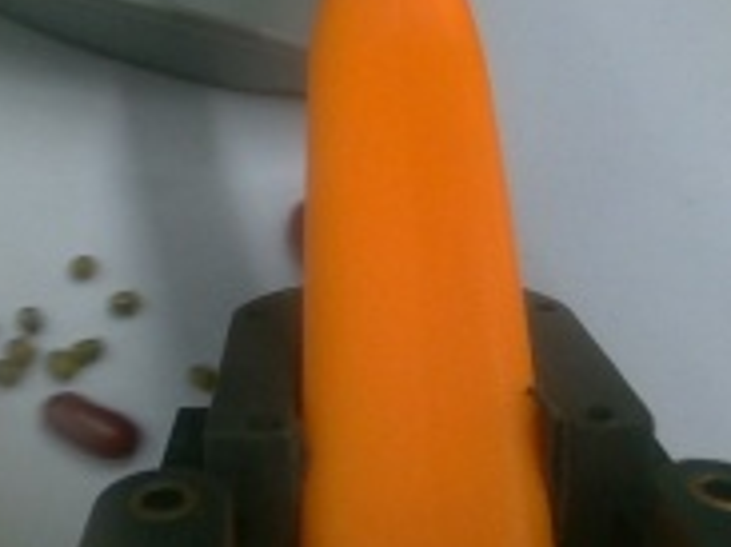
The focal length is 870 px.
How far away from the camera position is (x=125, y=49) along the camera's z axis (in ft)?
0.546

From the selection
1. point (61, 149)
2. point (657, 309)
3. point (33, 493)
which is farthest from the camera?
point (657, 309)

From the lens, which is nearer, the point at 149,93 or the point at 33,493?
the point at 33,493

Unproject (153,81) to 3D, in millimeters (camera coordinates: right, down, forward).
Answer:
(-42, -38, 172)

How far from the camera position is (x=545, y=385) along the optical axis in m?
0.085

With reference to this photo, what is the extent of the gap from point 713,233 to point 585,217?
0.033 meters

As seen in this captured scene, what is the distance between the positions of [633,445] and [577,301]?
10.2cm

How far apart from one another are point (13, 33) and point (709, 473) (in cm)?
15.0

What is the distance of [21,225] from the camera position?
0.148 m

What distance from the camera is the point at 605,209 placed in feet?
0.638

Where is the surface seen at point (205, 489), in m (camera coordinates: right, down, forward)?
(-0.014, 0.018, 0.072)

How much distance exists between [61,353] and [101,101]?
54mm

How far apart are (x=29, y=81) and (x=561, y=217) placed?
0.112 metres

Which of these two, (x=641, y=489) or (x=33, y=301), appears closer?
(x=641, y=489)

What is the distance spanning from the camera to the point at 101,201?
0.509ft

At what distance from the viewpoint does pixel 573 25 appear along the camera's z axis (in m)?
0.225

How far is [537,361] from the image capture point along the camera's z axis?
0.293ft

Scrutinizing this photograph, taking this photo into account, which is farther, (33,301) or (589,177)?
(589,177)

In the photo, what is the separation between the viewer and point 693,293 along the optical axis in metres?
0.190

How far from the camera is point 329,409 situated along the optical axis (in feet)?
0.272

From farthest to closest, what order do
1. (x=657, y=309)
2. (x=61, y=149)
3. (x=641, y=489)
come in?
(x=657, y=309)
(x=61, y=149)
(x=641, y=489)

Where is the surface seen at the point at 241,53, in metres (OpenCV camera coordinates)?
(-0.023, -0.041, 0.164)

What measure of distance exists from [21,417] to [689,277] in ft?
0.456
